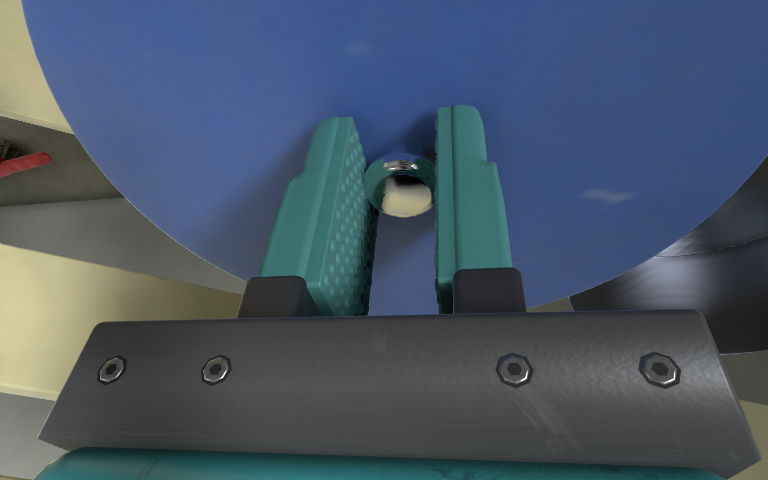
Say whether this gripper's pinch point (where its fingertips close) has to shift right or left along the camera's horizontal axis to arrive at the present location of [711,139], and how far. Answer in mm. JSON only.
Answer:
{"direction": "right", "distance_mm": 81}

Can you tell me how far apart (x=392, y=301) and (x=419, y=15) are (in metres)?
0.122

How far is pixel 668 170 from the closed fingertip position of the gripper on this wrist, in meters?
0.075

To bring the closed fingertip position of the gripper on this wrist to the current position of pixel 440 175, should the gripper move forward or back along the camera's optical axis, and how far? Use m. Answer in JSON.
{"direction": "back", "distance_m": 0.032}

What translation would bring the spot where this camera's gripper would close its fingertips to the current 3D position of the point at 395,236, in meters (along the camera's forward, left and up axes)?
(0.030, 0.002, -0.019)

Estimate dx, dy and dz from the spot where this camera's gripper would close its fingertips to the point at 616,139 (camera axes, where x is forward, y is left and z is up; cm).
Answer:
(-0.7, -5.6, 0.6)

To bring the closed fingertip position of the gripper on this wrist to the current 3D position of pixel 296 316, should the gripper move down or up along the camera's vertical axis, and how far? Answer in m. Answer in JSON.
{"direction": "down", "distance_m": 0.034}

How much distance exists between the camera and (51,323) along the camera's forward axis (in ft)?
0.750

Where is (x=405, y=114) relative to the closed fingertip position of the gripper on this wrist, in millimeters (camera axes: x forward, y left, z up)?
(-9, 0, 12)

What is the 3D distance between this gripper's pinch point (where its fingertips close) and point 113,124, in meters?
0.084

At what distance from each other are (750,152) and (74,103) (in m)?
0.185

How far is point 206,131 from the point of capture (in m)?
0.130

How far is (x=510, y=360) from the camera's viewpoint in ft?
0.203

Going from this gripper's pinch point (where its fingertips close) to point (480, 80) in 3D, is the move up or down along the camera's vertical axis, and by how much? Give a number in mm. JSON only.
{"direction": "up", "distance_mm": 18}

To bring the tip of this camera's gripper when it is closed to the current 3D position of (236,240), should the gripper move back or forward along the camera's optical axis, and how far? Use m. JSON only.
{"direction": "forward", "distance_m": 0.040}

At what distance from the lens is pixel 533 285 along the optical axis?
0.179 metres

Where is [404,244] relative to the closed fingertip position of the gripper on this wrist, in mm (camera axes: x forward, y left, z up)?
(33, -2, -22)

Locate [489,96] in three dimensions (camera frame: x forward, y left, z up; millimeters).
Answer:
(114, -26, 36)

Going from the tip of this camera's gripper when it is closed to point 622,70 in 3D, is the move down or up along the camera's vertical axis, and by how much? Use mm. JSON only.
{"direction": "up", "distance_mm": 19}
